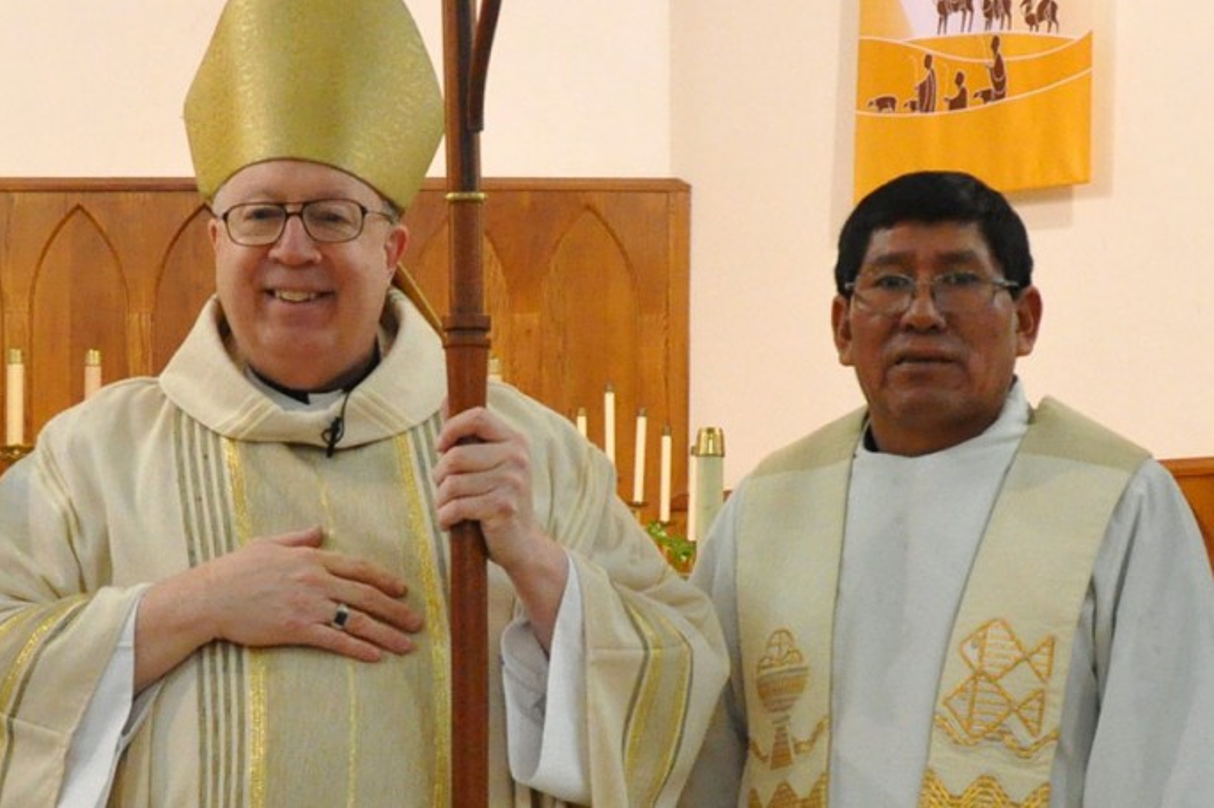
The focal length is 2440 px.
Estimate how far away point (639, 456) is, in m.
7.34
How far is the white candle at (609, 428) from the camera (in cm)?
834.8
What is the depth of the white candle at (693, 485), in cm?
558.6
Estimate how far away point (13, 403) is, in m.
6.88
